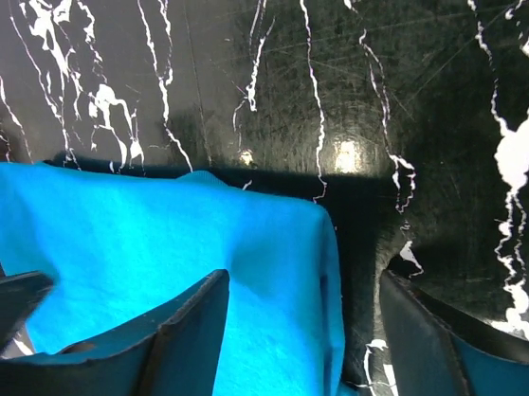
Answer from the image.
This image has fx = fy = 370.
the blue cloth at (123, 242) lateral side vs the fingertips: Left
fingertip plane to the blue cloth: 3 centimetres
